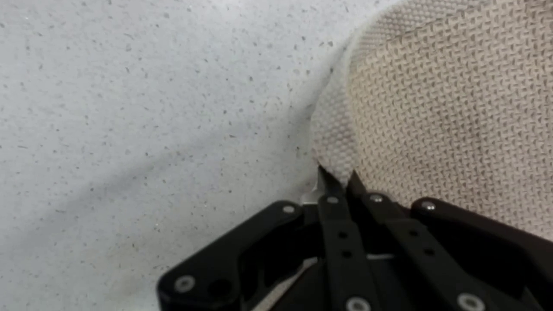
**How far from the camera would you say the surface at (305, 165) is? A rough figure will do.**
204 mm

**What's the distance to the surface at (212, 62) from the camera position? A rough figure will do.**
189 mm

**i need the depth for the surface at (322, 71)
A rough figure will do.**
185 mm

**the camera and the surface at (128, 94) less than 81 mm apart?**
No

